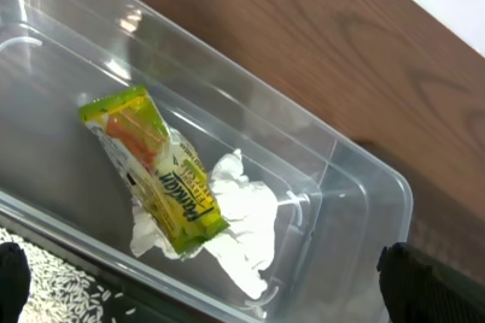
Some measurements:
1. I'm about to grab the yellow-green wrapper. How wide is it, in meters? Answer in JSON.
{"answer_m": 0.057}
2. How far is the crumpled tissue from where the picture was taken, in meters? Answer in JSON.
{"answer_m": 0.296}
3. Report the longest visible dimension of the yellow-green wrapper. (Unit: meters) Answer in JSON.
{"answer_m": 0.129}
